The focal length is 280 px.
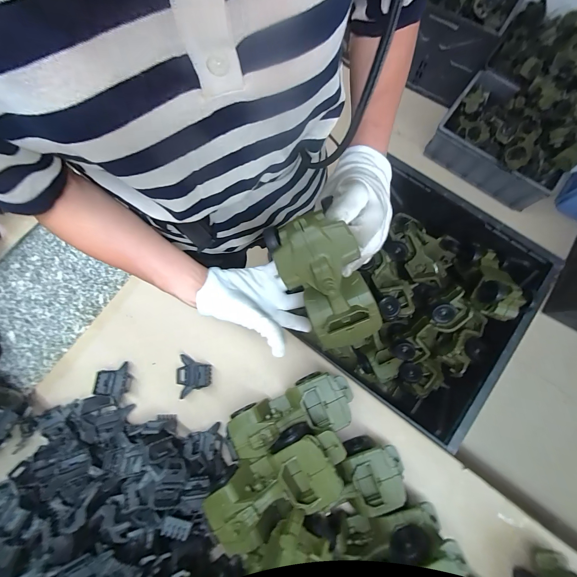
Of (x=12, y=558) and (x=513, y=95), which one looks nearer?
(x=12, y=558)

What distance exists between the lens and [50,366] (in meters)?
0.485

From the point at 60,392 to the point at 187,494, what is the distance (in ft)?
0.901

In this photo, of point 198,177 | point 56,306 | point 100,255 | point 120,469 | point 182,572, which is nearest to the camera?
point 198,177

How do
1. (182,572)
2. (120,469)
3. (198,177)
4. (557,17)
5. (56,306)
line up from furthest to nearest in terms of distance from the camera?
(557,17), (56,306), (120,469), (182,572), (198,177)

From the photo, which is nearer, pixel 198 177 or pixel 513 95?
pixel 198 177

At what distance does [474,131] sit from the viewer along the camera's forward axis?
1.100 meters

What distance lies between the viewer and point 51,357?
0.487 m

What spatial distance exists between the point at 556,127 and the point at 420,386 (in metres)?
1.141

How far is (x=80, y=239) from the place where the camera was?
315mm

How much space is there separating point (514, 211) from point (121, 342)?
156.7cm

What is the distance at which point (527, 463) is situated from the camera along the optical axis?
1.469 m

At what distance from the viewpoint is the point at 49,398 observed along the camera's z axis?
46.9 centimetres

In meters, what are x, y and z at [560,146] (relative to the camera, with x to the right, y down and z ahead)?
(0.975, -0.508, 1.005)

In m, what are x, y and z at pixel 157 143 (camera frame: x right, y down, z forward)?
(-0.094, -0.104, 0.203)

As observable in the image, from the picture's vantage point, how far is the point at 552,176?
1.066 m

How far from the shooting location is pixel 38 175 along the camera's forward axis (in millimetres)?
266

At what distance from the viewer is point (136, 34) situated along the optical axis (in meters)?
0.148

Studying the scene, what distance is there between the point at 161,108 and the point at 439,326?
583 mm

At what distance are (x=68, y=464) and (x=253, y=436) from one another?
10.62 inches

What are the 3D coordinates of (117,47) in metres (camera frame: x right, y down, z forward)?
(-0.091, -0.129, 0.150)

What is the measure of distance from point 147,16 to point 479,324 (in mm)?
670

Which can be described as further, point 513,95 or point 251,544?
point 513,95
